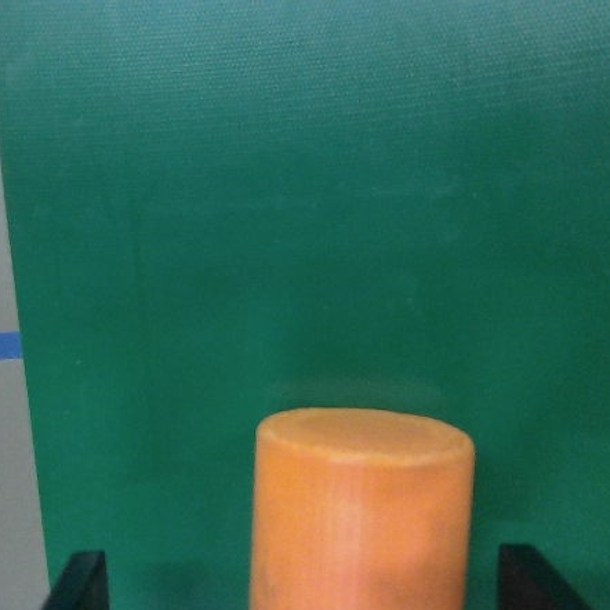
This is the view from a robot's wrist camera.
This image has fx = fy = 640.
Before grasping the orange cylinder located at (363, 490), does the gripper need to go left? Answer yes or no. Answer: no
